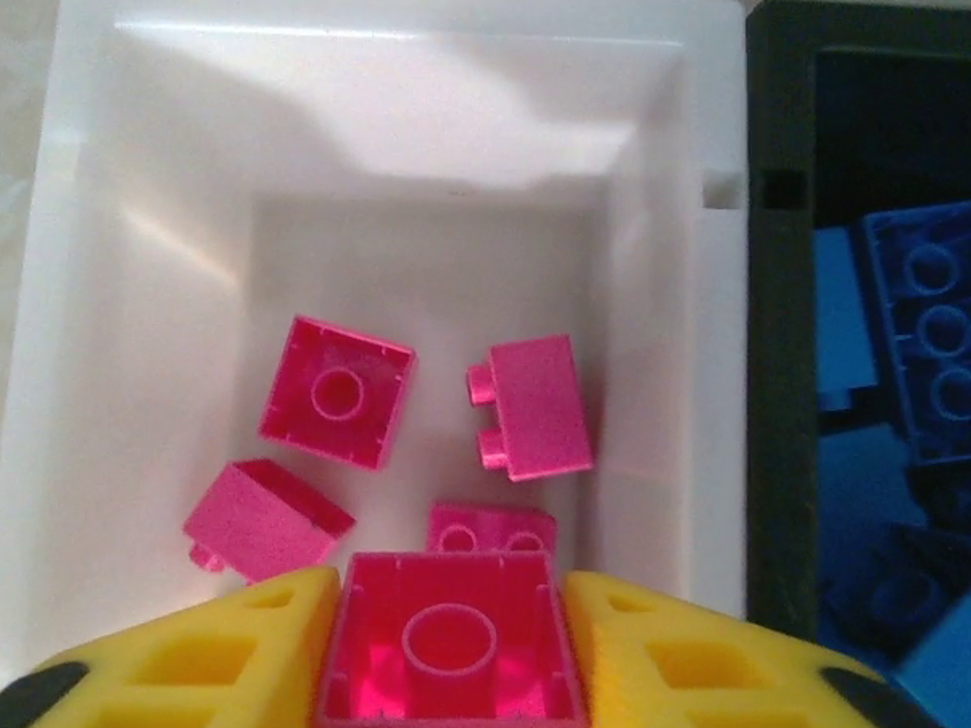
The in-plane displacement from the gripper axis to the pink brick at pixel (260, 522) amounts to 0.043m left and 0.023m down.
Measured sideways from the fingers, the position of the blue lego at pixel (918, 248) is 0.117m right.
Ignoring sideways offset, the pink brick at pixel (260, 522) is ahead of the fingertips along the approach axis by 0.045m.
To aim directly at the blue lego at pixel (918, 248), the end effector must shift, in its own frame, up.
